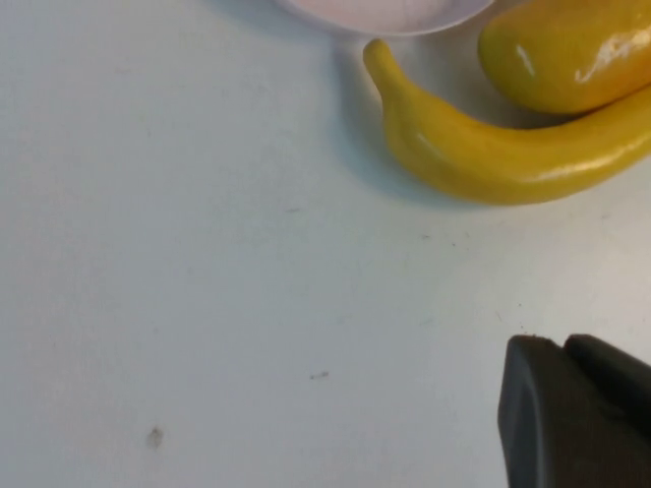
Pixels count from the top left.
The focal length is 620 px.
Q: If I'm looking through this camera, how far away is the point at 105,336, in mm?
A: 267
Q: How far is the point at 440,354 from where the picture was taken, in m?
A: 0.311
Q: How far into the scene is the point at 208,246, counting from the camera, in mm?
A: 285
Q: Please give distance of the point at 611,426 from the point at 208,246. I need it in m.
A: 0.223
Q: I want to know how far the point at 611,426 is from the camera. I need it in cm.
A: 8.3
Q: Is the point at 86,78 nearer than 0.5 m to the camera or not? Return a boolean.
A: true
